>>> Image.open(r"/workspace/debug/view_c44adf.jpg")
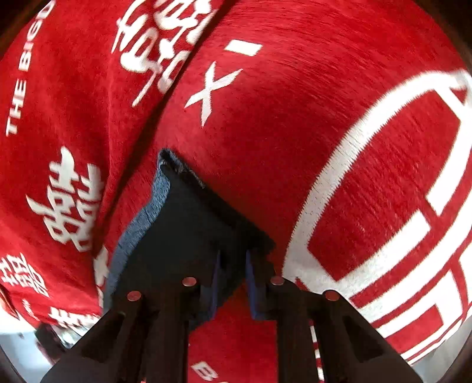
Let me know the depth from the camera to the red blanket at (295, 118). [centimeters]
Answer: about 11.1 cm
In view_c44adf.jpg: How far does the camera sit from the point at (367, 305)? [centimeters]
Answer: about 8.6 cm
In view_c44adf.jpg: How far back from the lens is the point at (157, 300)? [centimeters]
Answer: about 6.9 cm
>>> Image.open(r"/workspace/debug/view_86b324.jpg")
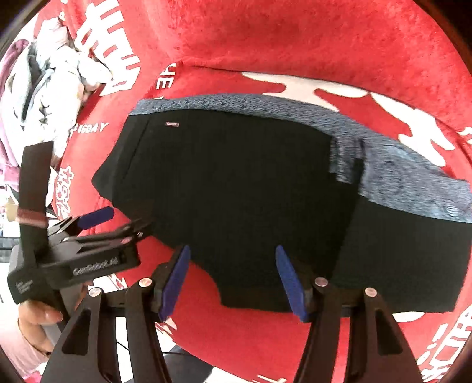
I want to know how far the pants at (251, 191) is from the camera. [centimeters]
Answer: about 18.5 cm
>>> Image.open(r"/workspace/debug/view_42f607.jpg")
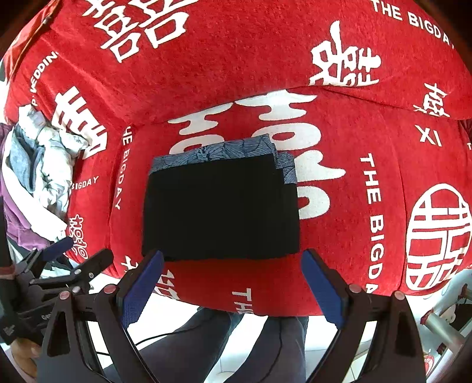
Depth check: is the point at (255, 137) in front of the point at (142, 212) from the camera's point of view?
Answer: yes
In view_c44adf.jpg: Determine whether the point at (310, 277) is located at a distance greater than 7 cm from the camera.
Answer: yes
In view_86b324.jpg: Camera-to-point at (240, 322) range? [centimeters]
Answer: about 17.7 cm
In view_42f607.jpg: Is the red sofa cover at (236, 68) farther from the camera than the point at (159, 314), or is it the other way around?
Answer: the point at (159, 314)
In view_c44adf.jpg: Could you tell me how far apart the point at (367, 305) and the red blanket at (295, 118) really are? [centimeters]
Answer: about 14.4 cm
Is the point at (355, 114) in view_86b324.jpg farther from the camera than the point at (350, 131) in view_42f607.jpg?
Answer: no
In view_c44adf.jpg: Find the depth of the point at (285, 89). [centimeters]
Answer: about 11.2 cm
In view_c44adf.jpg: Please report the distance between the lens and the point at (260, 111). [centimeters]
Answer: about 12.7 cm
